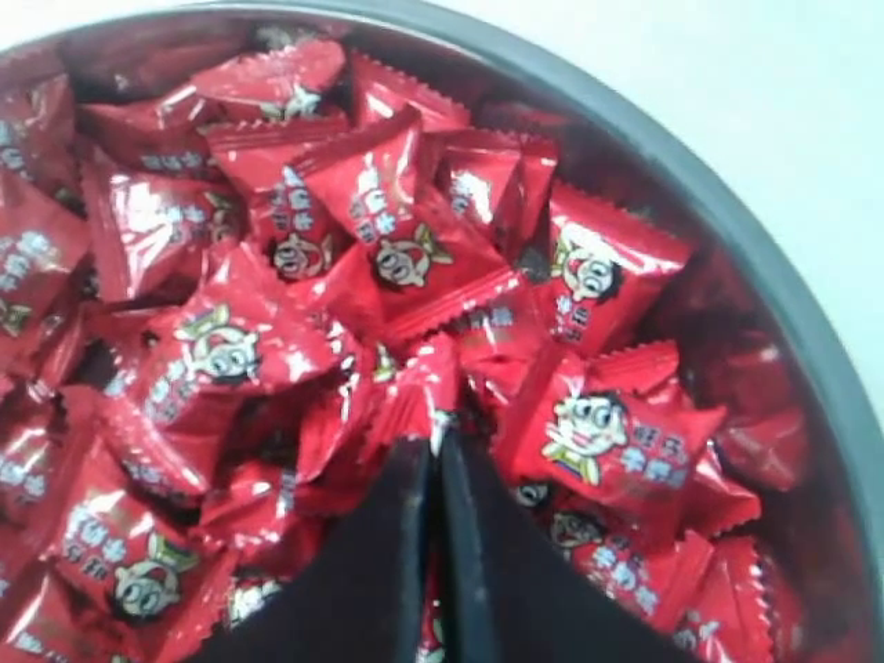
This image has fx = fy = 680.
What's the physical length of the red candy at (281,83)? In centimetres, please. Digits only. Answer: 2.9
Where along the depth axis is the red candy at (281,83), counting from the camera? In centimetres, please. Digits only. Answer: 14.0
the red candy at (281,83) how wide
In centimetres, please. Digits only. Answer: 1.4
